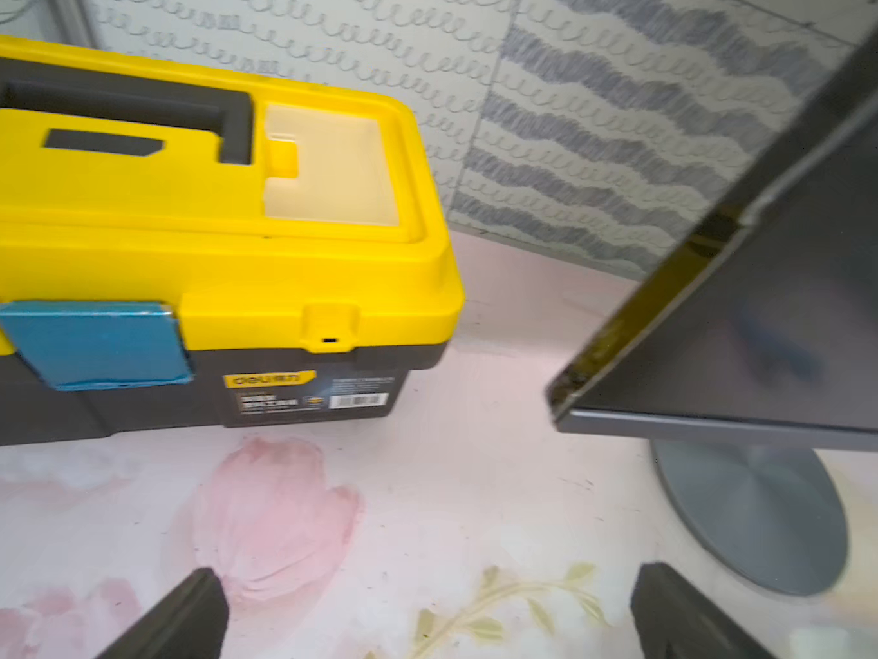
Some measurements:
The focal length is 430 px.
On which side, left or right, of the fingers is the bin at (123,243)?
Left
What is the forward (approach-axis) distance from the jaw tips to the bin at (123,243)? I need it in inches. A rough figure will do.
5 inches
